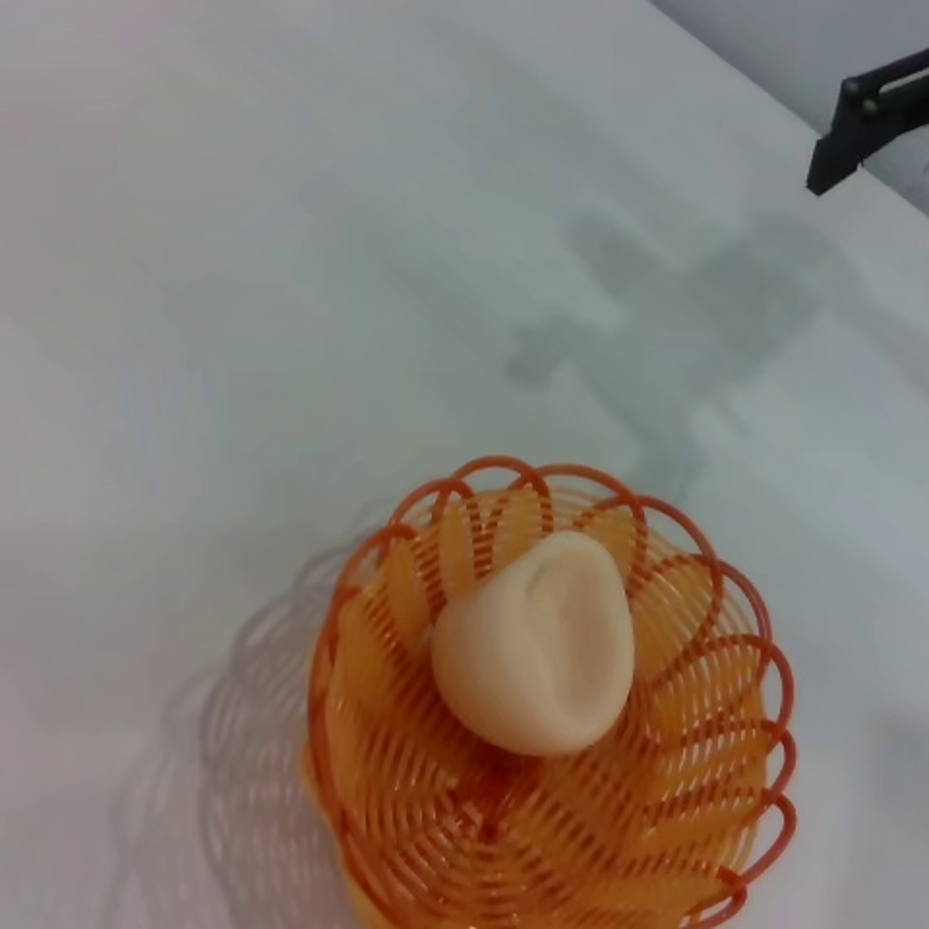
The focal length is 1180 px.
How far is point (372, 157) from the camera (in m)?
0.494
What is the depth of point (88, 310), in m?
0.385
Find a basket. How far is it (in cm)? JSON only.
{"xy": [684, 815], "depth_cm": 33.7}
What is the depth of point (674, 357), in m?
0.507
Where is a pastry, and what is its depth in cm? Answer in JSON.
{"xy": [533, 645], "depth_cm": 32.7}
